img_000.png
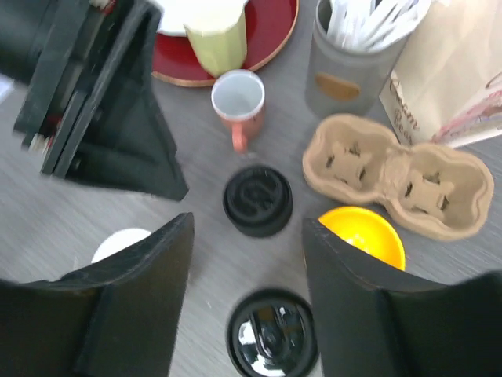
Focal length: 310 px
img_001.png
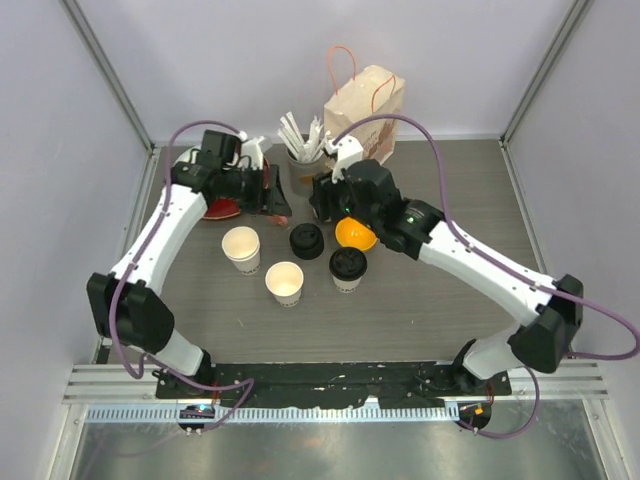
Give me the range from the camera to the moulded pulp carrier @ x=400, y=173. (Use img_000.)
36.9 cm
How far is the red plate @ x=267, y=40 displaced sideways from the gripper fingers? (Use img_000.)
Right 2.5 cm
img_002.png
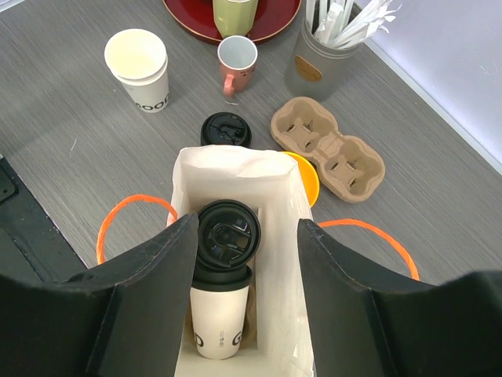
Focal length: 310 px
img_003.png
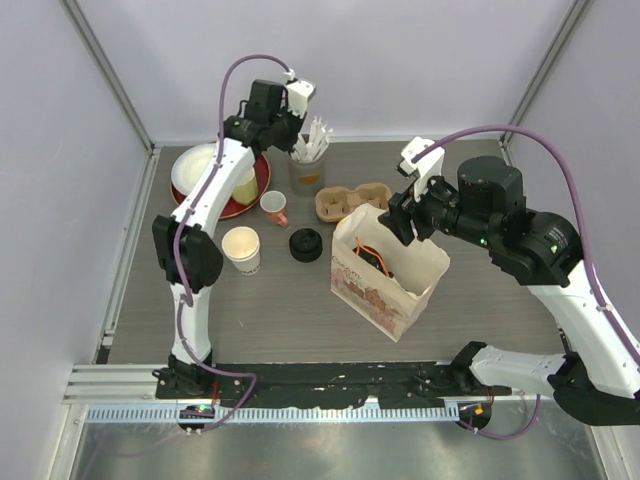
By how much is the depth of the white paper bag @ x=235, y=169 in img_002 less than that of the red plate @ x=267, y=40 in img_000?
19.6 cm
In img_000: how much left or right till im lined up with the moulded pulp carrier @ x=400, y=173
Right 18.1 cm
